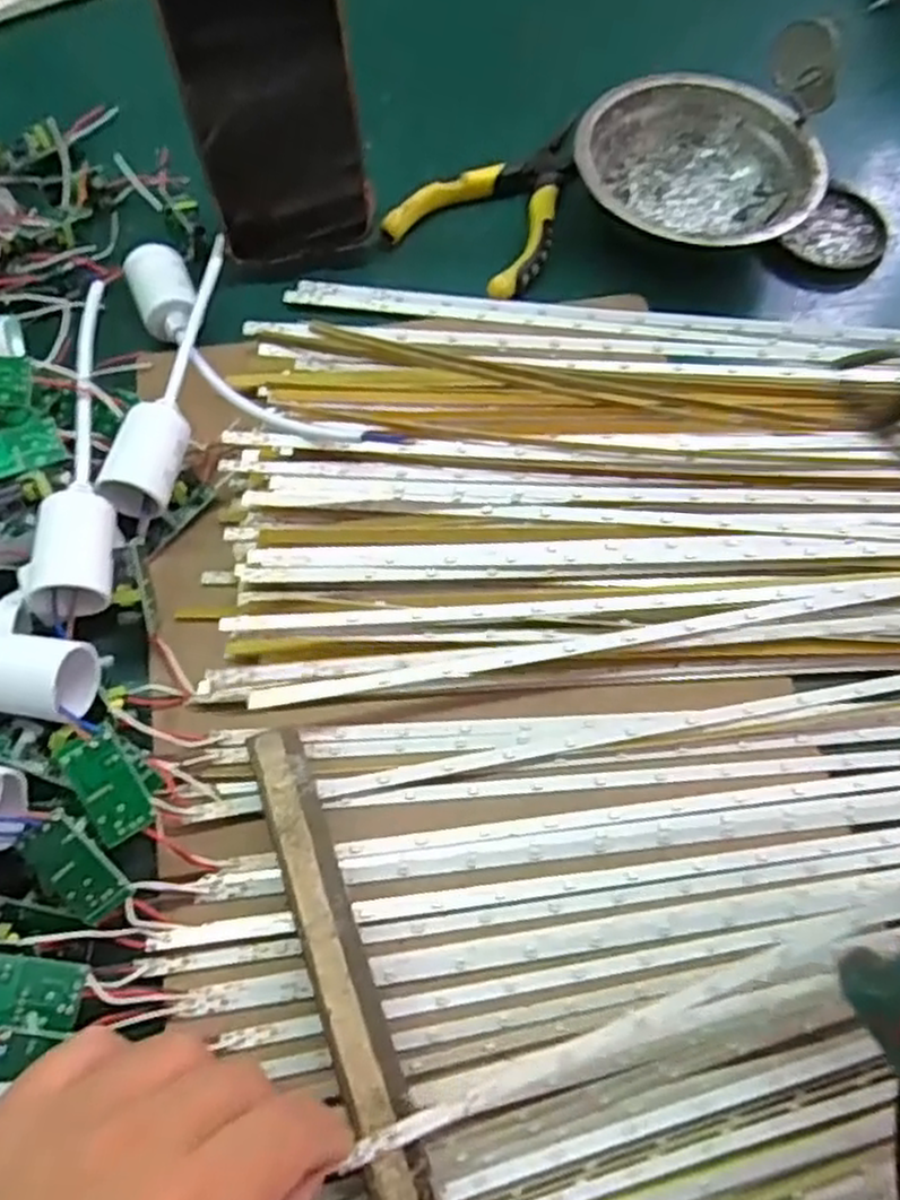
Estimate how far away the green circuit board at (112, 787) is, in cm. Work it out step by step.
Endpoints: (68, 738), (126, 841)
Actual size ~ 4.1 cm
Size in the image = sqrt((126 - 68)**2 + (841 - 738)**2) = 118 px
Focal length ~ 840 px
Distance = focal length * actual size / size in the image = 840 * 4.1 / 118 = 29.2 cm
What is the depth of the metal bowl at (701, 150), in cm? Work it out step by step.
Endpoints: (574, 135), (829, 181)
Actual size ~ 14.3 cm
Size in the image = sqrt((829 - 574)**2 + (181 - 135)**2) = 259 px
Distance = focal length * actual size / size in the image = 840 * 14.3 / 259 = 46.4 cm
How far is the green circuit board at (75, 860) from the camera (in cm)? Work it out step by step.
Endpoints: (34, 824), (109, 918)
Actual size ~ 4.1 cm
Size in the image = sqrt((109 - 34)**2 + (918 - 824)**2) = 120 px
Distance = focal length * actual size / size in the image = 840 * 4.1 / 120 = 28.7 cm
